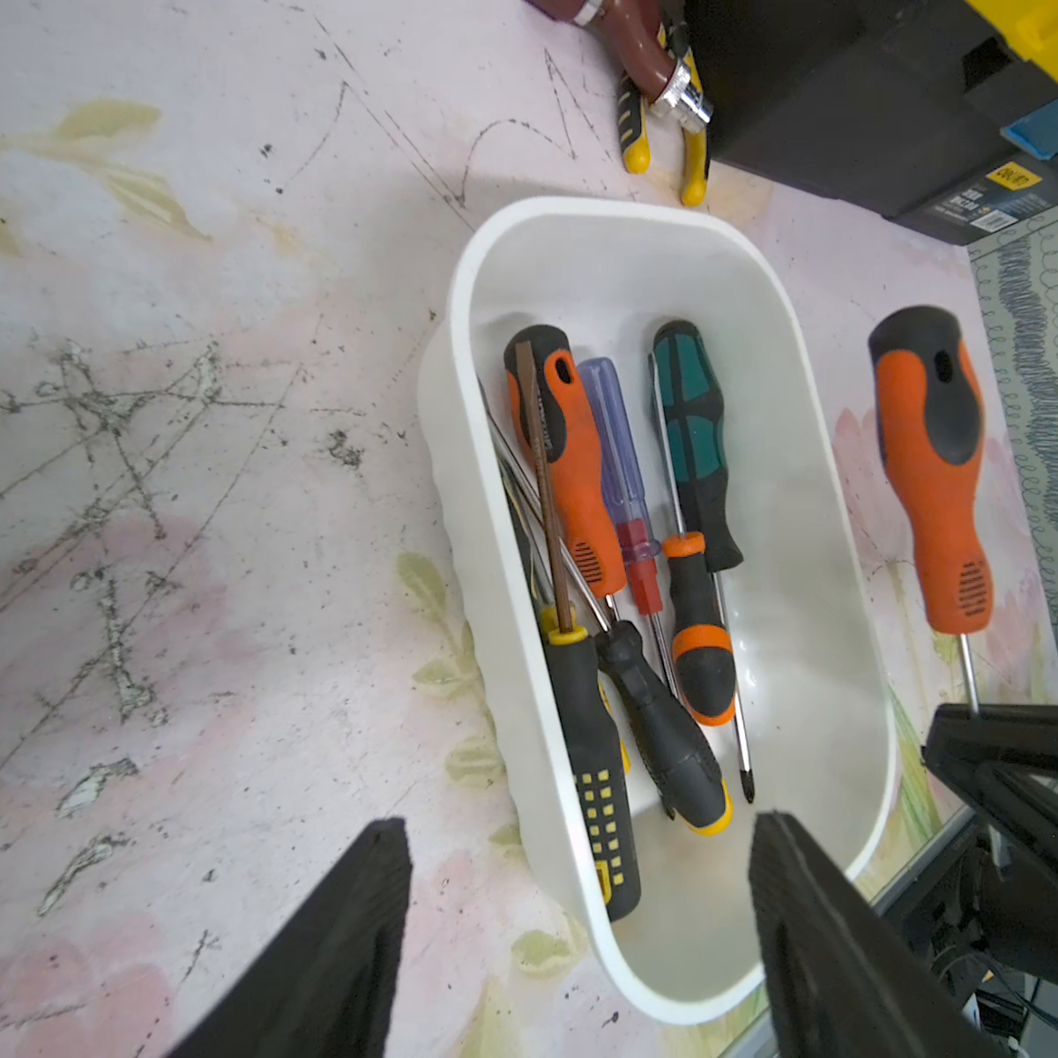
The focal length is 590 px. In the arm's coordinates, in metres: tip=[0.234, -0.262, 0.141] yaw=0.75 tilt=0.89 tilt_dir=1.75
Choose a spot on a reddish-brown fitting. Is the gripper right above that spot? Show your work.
Reddish-brown fitting: at (642, 54)
Going straight down, the gripper lands at: (369, 758)
Offset right in the picture ≈ 0.093 m
Offset up in the picture ≈ 0.295 m
Picture right, in the arm's axes = (cos(yaw), sin(yaw)) = (cos(0.75), sin(0.75)) = (0.732, 0.682)
Picture up, in the arm's axes = (-sin(yaw), cos(yaw)) = (-0.682, 0.732)
Move = offset right × picture right + offset up × picture up = 0.093 × (0.732, 0.682) + 0.295 × (-0.682, 0.732) = (-0.133, 0.279) m
Goal = tip + move = (0.234, -0.262) + (-0.133, 0.279) = (0.101, 0.017) m
Length of the move = √((-0.133)² + 0.279²) = 0.309 m
Lined up (within 0.02 m)? 0.309 ≥ 0.02, so no
